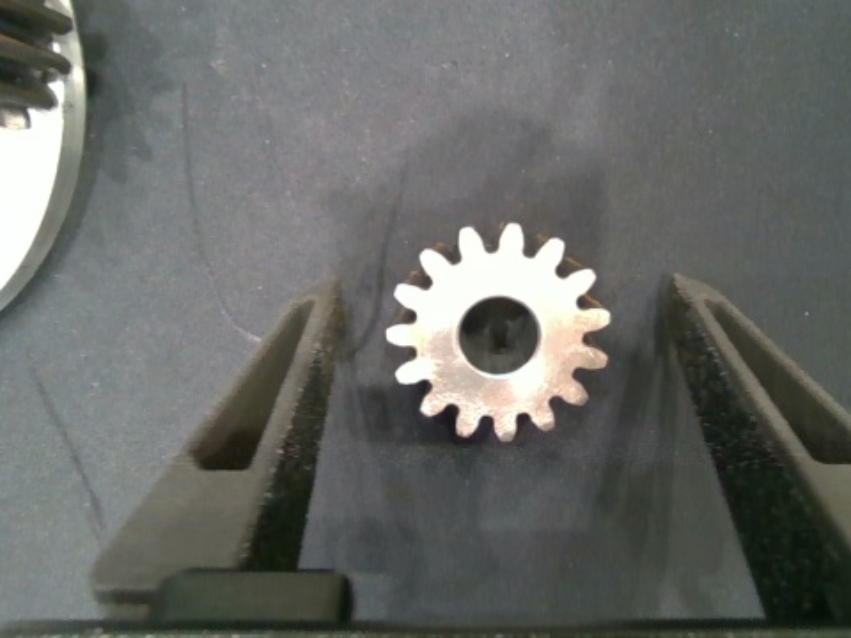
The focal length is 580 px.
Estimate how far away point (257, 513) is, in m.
0.070
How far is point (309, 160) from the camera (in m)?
0.127
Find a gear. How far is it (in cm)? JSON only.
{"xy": [500, 326], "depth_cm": 12.6}
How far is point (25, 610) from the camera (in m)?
0.153
